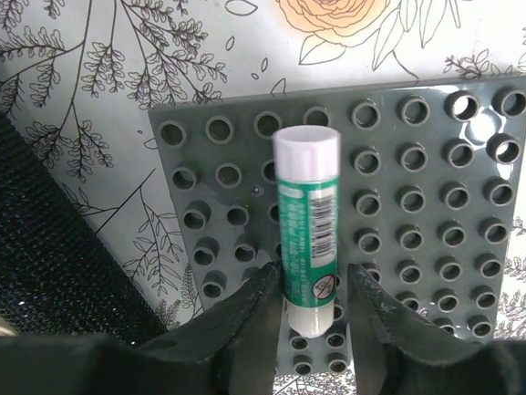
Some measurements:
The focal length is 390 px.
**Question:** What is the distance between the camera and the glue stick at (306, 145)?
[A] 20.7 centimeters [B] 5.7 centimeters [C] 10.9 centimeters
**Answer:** C

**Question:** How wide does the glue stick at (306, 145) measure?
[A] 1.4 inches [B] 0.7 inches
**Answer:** B

